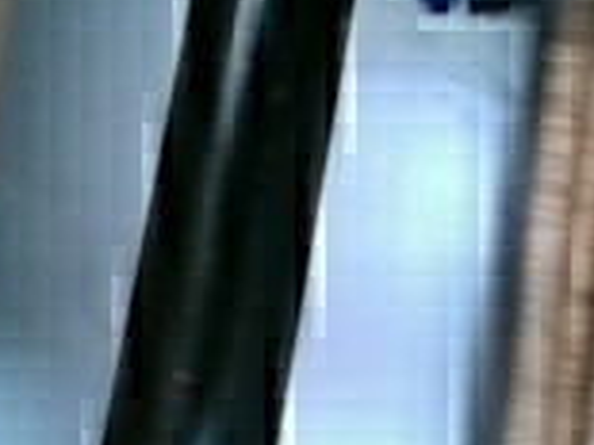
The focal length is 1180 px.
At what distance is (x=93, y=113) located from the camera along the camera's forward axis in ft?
0.778

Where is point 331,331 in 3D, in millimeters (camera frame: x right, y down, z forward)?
(7, 21, 229)

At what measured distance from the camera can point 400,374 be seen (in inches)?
8.96

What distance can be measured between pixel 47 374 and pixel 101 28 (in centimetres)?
7.1

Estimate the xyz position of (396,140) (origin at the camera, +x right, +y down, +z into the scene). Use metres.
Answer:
(0.020, -0.017, 0.241)

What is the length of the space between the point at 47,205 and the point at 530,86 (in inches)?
3.90

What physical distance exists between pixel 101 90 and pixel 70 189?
22mm

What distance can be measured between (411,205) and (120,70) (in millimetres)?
65

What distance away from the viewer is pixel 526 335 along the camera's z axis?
0.716ft

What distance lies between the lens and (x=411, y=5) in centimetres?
24.9

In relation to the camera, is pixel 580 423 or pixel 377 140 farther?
pixel 377 140

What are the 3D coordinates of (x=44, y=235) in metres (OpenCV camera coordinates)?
(-0.050, 0.003, 0.230)

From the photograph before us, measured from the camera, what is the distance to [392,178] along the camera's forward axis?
0.238 meters

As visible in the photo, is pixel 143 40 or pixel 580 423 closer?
pixel 580 423

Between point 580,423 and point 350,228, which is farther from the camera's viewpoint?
point 350,228

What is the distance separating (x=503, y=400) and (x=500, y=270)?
0.027 metres

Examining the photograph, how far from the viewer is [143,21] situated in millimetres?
243

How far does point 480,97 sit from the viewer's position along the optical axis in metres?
0.244

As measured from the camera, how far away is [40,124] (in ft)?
0.773

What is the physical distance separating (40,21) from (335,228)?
2.88 inches

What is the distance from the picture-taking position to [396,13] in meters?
0.248
